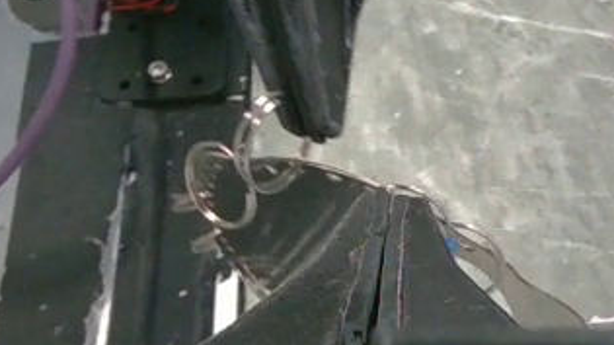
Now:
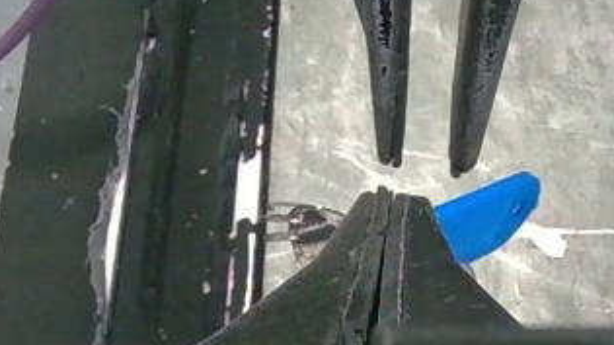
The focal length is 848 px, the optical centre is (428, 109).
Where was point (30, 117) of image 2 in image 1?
[19, 253]
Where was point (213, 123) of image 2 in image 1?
[192, 248]
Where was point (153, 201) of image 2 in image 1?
[136, 325]
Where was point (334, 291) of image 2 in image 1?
on the gripper
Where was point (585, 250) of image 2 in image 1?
hidden
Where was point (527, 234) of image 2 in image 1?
hidden
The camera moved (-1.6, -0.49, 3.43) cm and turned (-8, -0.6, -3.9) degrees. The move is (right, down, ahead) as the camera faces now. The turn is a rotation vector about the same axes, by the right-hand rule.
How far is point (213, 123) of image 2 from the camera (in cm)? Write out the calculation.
Match in image 1: (192, 248)
Lens distortion: small
Corrected for the turn = (192, 248) rotated by (8, 0.6, 3.9) degrees = (199, 112)
Parallax in x = 199 - 213 = -14 px
Pixels from centre = 199 - 428 = -229 px
Depth = (focal length · move right - pixels from centre · move ahead) / parallax = (848 · (-1.6) - (-229) · 3.43) / (-14) = (-1356.8 - (-785.47)) / (-14) = -571.33 / (-14) = 40.8 cm
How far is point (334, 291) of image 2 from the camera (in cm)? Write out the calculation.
Match in image 1: it moves with the camera, so can't triangulate
Depth by eye ≈ 9.7 cm
